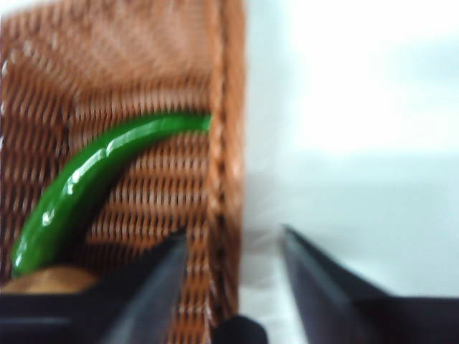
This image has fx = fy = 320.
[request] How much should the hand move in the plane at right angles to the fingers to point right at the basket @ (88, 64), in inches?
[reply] left by 3.8 in / up by 2.4 in
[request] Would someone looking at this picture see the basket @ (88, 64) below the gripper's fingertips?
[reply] no
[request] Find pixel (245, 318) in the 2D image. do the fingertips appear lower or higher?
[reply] higher
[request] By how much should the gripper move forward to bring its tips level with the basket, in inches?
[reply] around 4.5 in
